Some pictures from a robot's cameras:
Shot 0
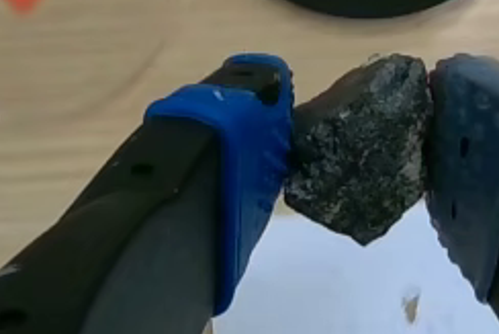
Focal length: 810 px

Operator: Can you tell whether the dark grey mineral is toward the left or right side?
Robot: Right
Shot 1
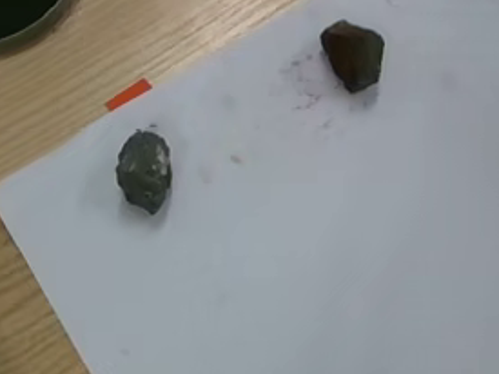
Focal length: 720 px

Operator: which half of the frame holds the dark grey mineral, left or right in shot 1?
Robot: Left
